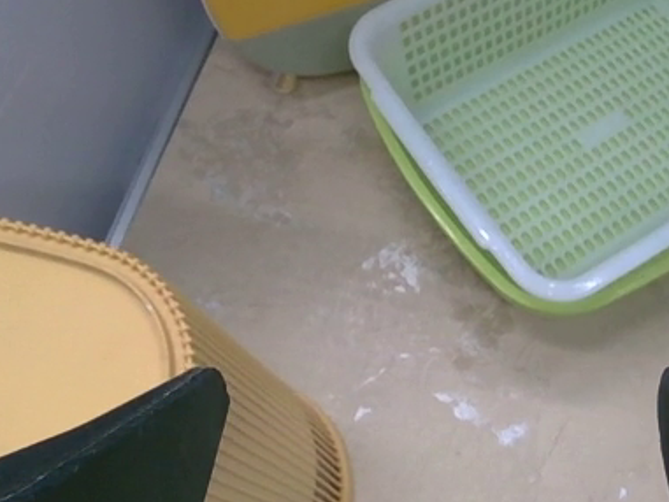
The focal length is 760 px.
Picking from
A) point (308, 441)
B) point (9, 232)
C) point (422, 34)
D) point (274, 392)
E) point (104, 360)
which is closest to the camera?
point (104, 360)

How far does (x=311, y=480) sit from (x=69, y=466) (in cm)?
33.9

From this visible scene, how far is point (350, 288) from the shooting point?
1.922ft

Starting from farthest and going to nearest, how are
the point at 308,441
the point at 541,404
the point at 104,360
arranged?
the point at 541,404 > the point at 308,441 > the point at 104,360

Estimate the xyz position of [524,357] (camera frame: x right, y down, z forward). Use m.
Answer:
(0.142, 0.079, 0.546)

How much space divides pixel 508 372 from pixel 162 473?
1.478 ft

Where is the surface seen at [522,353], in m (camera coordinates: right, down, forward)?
(0.141, 0.077, 0.547)

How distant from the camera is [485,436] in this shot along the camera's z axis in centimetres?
52.6

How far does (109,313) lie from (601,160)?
0.448 meters

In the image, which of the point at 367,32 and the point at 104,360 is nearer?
the point at 104,360

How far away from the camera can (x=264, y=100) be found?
2.186 ft

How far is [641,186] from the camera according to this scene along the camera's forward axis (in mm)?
581

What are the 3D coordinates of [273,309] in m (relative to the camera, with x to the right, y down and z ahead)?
(-0.042, 0.044, 0.586)

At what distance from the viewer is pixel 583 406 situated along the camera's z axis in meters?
0.525

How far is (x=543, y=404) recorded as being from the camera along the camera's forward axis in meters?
0.530

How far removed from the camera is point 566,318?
0.554 meters

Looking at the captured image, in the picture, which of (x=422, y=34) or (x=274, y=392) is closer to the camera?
(x=274, y=392)

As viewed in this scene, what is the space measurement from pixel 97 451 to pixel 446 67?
0.560 metres

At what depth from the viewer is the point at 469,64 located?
628mm

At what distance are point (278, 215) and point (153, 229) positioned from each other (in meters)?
0.096

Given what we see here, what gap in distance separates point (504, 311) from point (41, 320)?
36.9 centimetres

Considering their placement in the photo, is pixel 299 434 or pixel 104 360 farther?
pixel 299 434

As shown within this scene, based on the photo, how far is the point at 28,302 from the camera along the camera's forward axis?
0.903 feet
